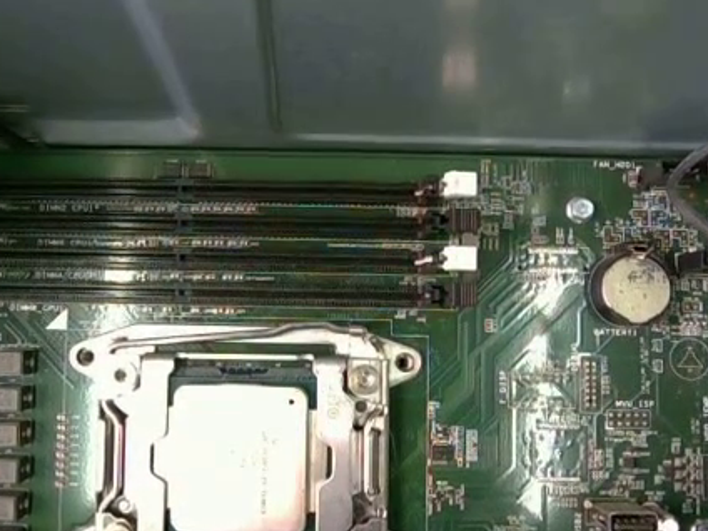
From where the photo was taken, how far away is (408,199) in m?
0.196

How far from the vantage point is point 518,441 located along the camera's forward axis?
0.645 feet

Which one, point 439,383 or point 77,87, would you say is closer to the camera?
point 77,87

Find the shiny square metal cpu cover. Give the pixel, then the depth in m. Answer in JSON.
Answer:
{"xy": [246, 364], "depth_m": 0.190}

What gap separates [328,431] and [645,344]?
0.321 feet

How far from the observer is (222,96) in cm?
16.2

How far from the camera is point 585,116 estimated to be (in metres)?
0.179

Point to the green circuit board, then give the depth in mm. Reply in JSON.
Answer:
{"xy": [546, 433], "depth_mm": 198}

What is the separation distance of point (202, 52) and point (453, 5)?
52mm

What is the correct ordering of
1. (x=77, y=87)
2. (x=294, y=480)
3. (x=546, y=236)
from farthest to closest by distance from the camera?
(x=546, y=236) > (x=294, y=480) > (x=77, y=87)

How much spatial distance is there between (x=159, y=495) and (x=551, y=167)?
5.90 inches

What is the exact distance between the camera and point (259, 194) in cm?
19.5

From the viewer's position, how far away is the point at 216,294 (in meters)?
0.192

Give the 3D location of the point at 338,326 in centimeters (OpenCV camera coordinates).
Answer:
(-0.5, 1.8, 19.2)

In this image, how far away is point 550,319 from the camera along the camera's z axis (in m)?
0.201

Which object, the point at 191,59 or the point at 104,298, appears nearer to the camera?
the point at 191,59

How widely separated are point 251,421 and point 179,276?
4.7 cm

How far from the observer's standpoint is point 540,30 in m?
0.131

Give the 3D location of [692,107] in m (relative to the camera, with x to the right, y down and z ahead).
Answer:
(0.084, -0.039, 0.173)
